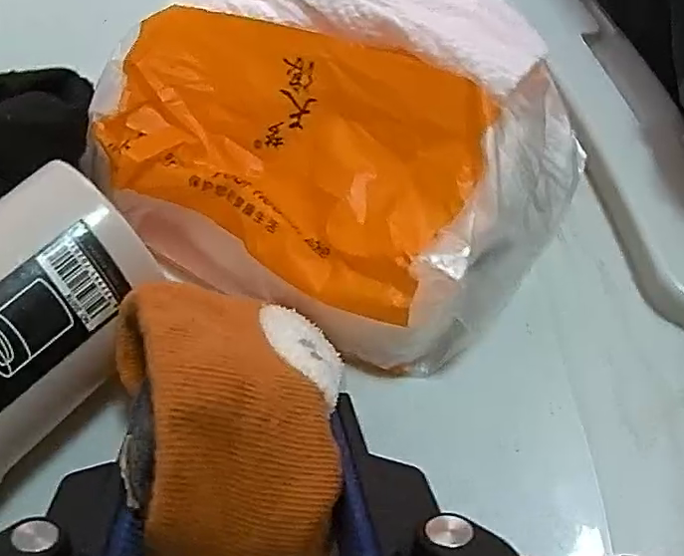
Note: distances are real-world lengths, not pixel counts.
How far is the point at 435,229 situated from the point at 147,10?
0.171m

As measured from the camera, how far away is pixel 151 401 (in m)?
0.088

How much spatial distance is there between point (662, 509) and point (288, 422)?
0.094m

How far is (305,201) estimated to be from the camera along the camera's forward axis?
0.140 metres

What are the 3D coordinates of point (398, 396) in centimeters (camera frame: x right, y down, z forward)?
(1.3, 2.7, 13.7)

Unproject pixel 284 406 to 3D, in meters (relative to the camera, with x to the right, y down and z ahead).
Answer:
(-0.009, 0.020, 0.094)

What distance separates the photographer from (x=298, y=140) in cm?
14.6

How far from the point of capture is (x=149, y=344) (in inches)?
3.63

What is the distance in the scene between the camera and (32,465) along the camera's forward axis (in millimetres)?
127

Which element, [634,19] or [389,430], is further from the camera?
[634,19]

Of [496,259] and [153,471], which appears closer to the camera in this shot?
[153,471]

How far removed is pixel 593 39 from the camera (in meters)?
0.197

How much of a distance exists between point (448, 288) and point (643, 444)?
0.214ft

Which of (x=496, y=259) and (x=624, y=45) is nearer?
(x=496, y=259)

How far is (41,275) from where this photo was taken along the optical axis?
0.105 meters

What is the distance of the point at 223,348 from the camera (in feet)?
0.313
